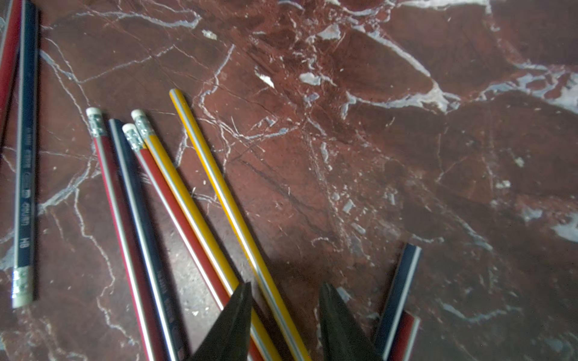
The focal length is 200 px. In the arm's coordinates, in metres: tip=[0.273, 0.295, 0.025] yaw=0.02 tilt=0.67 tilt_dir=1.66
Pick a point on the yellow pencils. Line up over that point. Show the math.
Yellow pencils: pixel (225, 199)
Going straight down, the gripper lands at: (286, 284)
Gap right in the picture ≈ -0.034 m
Gap up in the picture ≈ 0.042 m
Picture right, in the arm's axes = (cos(yaw), sin(yaw)) = (cos(0.02), sin(0.02)) = (1.000, 0.020)
Picture up, in the arm's axes = (-sin(yaw), cos(yaw)) = (-0.020, 1.000)
Move = gap right × picture right + gap up × picture up = -0.034 × (1.000, 0.020) + 0.042 × (-0.020, 1.000) = (-0.035, 0.041) m
Target = tip + move = (0.273, 0.295) + (-0.035, 0.041) = (0.238, 0.336) m
Distance to move = √((-0.035)² + 0.041²) = 0.054 m
Lined up to begin with (within 0.02 m)? 0.054 ≥ 0.02, so no
